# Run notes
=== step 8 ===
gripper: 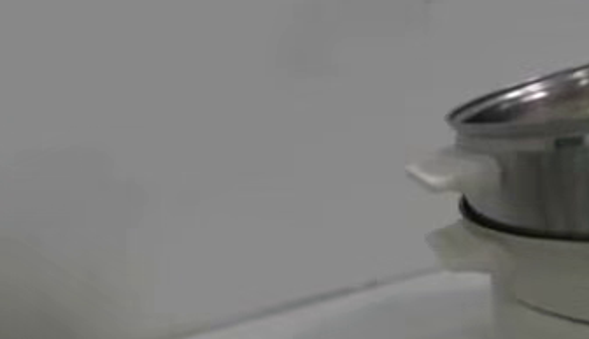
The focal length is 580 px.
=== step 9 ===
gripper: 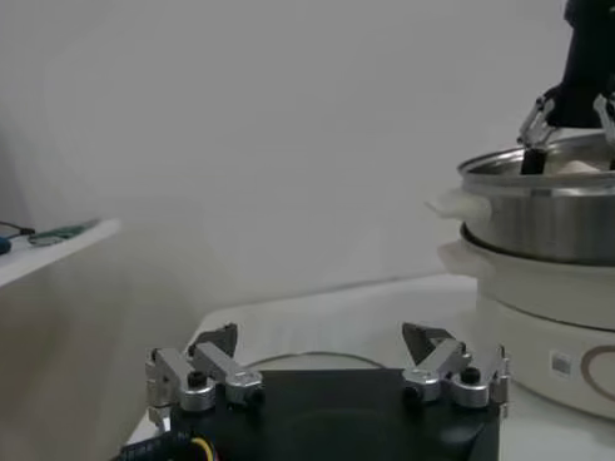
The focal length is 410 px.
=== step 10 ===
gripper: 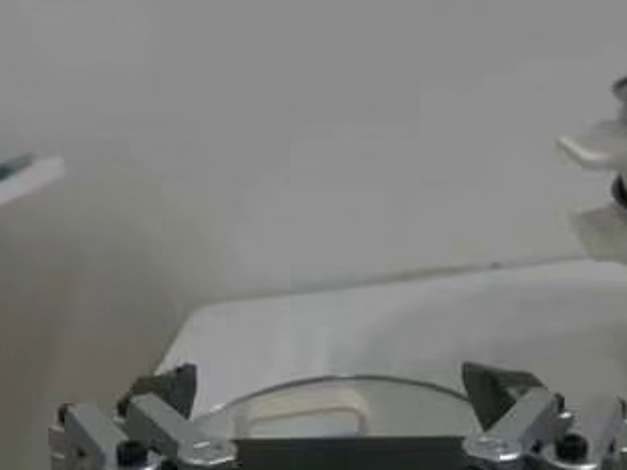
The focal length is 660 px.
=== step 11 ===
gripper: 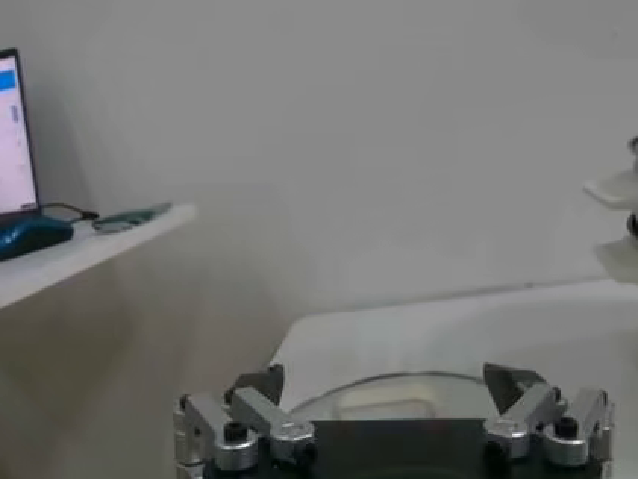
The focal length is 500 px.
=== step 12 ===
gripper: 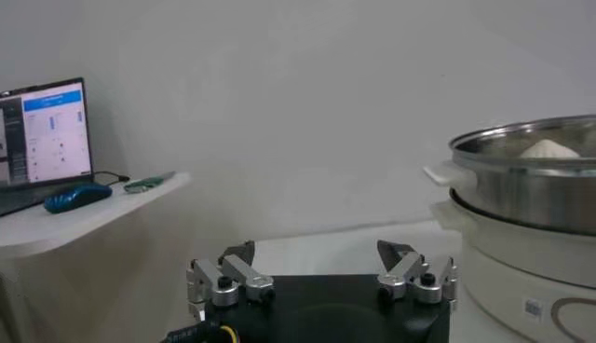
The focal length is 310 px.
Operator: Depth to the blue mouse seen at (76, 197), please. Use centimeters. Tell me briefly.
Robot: About 46.8 centimetres from the camera.
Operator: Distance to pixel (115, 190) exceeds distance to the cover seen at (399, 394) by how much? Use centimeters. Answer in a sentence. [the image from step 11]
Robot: The gap is 30.1 centimetres.
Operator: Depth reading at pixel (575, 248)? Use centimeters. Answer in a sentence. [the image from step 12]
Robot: I'd say 28.7 centimetres.
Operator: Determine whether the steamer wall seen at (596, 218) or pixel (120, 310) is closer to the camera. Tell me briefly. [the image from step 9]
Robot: Should be the steamer wall seen at (596, 218).
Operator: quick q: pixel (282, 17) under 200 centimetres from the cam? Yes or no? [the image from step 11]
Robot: yes
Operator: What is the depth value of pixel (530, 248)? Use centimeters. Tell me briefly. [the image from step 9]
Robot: Close to 35.7 centimetres.
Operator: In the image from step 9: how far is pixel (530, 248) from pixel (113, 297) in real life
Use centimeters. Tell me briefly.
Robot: Roughly 72.4 centimetres.
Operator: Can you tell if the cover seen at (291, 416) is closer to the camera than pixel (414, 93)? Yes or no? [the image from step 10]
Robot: yes
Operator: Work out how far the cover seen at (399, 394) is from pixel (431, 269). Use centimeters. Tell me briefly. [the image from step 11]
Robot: Roughly 27.0 centimetres.
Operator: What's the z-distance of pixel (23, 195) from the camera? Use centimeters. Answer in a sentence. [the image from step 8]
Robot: I'd estimate 70.1 centimetres.
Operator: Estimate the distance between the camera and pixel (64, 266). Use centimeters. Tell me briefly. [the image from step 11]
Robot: 44.2 centimetres.
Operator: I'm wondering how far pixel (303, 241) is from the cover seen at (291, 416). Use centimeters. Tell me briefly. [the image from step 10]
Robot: roughly 28.4 centimetres
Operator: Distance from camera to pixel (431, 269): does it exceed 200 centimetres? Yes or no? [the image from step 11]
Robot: no
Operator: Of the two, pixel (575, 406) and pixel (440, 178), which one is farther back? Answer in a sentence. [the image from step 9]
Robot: Pixel (440, 178) is further away.
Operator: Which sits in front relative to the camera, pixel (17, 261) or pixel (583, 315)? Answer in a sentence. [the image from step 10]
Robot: Pixel (583, 315) sits closer.
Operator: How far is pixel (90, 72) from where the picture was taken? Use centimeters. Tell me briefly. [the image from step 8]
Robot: Approximately 68.6 centimetres.
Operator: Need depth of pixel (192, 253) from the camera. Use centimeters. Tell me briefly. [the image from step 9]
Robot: About 76.5 centimetres from the camera.
